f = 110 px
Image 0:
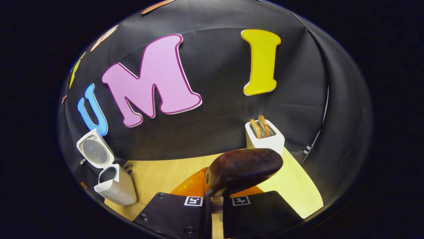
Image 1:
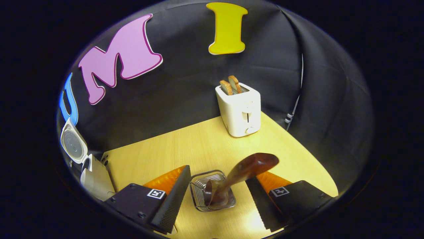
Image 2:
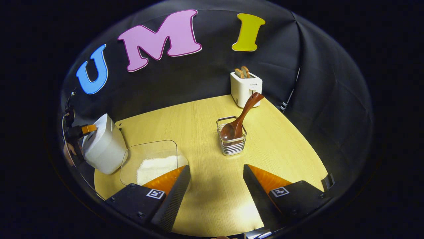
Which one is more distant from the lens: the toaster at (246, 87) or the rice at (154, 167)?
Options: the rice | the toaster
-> the toaster
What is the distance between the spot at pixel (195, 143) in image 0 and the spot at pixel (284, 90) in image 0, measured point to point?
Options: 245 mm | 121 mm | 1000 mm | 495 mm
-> 495 mm
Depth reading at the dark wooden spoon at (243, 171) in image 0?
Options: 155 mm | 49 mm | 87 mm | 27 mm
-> 49 mm
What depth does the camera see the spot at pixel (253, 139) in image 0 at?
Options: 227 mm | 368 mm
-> 368 mm
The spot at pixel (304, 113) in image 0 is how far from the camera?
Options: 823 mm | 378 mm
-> 378 mm
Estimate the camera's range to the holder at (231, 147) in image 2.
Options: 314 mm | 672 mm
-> 314 mm
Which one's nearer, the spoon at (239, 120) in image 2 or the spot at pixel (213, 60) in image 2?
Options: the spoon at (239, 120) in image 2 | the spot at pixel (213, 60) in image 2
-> the spoon at (239, 120) in image 2
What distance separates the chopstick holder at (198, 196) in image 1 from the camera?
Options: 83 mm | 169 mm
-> 169 mm
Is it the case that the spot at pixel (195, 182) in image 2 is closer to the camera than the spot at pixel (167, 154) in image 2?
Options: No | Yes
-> Yes
